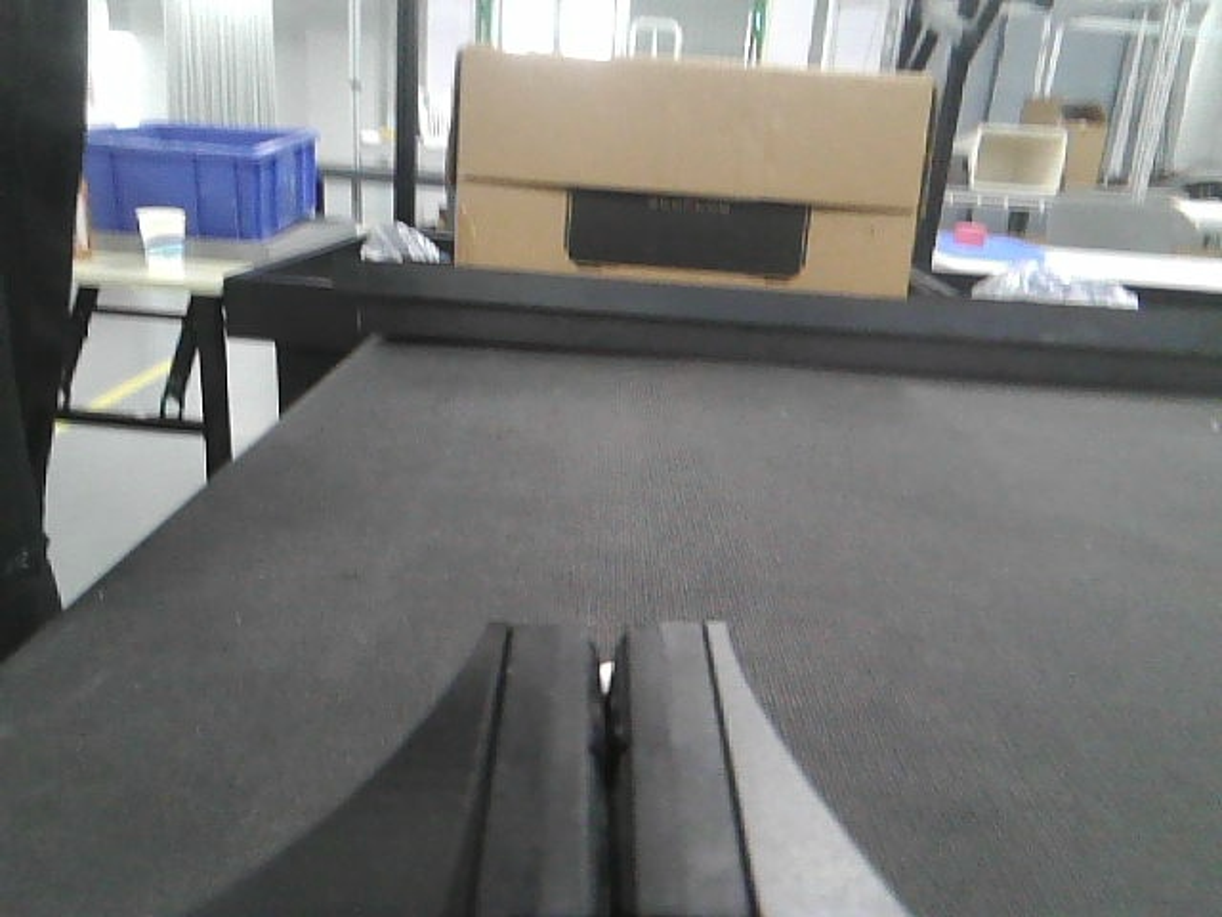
### Whats the length of the cardboard box seen at (652,170)
around 0.47 m

### I'm wondering whether the cardboard box seen at (652,170) is less wide than 0.09 m.
no

### checking depth order, the blue crate seen at (239,180) or the cardboard box seen at (652,170) nearer the camera?
the cardboard box

